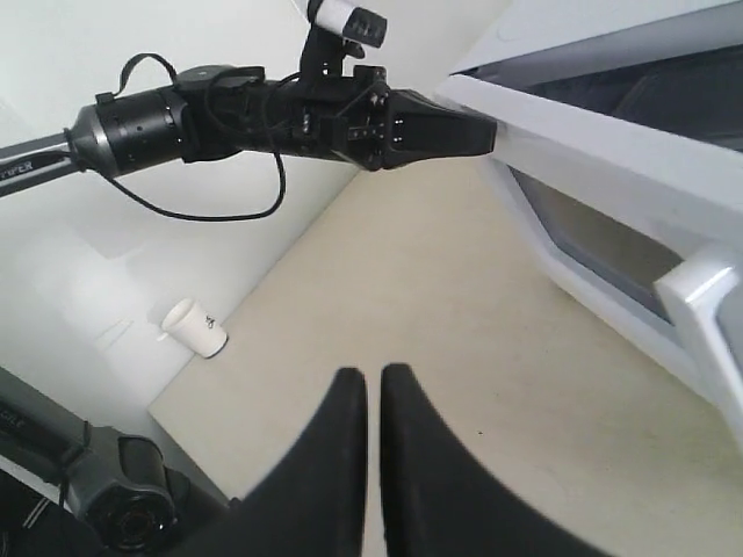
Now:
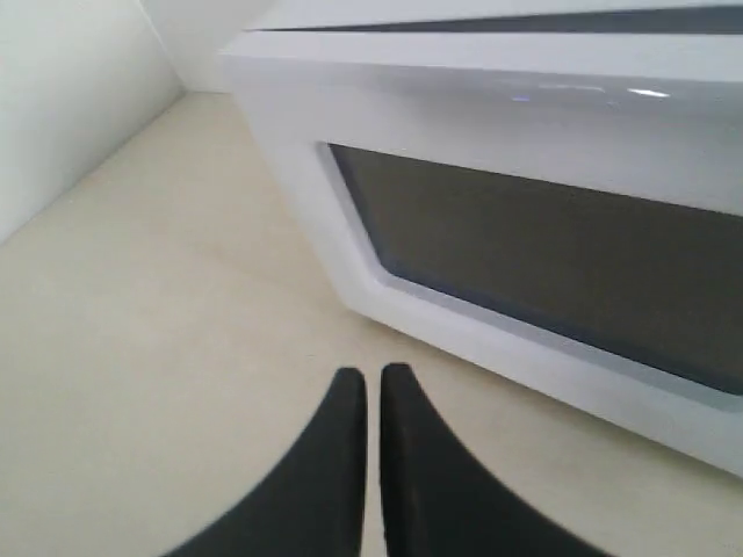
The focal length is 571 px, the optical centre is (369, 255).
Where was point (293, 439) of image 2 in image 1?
[508, 364]
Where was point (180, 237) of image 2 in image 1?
[399, 241]
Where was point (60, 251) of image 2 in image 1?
[311, 264]
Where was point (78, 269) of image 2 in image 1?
[327, 274]
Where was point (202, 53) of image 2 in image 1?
hidden
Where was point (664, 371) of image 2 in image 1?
out of view
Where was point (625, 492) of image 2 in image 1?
out of view
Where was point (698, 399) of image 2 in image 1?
out of view
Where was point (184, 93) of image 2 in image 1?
hidden
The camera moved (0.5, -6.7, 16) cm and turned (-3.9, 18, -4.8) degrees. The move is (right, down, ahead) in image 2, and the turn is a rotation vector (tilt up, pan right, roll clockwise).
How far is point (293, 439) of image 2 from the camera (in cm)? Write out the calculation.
In image 1: (508, 364)
Lens distortion: small
Corrected for the turn = (508, 364) rotated by (3.9, -18, 4.8) degrees = (318, 325)
Parallax in y = 325 - 439 = -114 px
Pixels from centre = 325 - 255 = 70 px
Depth = (focal length × move down - pixels from centre × move ahead) / parallax = (571 × (-6.7) - 70 × 16) / (-114) = (-3825.7 - 1120) / (-114) = -4945.7 / (-114) = 43.4 cm
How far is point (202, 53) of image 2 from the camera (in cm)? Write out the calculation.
In image 1: hidden, so can't triangulate
Depth ≈ 95.0 cm
